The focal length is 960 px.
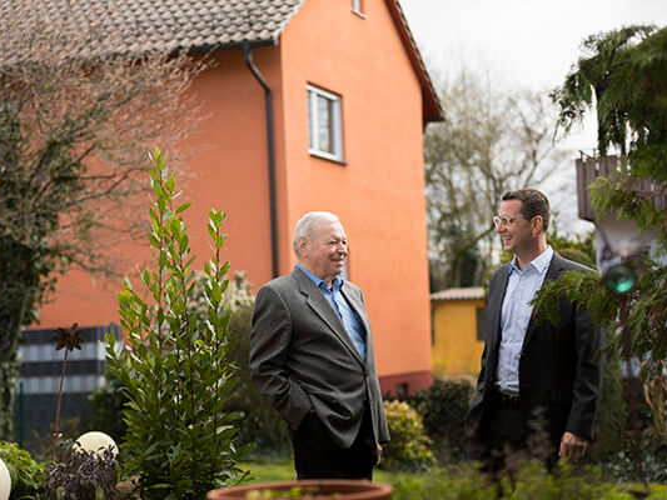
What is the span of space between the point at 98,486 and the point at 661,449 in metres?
7.24

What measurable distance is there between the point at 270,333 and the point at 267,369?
18 cm

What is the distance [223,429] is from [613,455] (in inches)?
252

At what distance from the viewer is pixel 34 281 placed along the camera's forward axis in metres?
10.8

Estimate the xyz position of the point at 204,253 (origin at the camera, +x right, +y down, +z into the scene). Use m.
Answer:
(-2.00, 0.05, 14.92)

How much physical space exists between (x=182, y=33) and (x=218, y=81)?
3.05ft

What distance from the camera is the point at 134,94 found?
1116cm

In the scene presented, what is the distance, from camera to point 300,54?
620 inches

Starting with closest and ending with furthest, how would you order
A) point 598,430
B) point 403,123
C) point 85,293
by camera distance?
point 598,430, point 85,293, point 403,123

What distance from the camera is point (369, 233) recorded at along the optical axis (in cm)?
1774

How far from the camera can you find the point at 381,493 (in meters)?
2.42

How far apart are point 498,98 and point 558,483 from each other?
32683 mm

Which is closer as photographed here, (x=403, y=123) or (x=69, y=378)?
(x=69, y=378)

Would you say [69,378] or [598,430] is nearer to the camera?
[598,430]

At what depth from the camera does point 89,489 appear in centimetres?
502

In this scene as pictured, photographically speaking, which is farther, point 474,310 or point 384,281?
point 474,310

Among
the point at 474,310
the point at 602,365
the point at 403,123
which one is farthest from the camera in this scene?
the point at 474,310

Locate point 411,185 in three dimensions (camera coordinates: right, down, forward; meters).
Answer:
(1.61, -1.33, 19.97)

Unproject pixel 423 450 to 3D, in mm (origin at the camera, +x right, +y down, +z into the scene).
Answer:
(1118, 2492, 11971)

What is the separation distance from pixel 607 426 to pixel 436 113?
12.5 metres

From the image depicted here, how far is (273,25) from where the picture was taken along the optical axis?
1470cm

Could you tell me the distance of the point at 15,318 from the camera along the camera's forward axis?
10.7m

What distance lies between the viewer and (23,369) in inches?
515
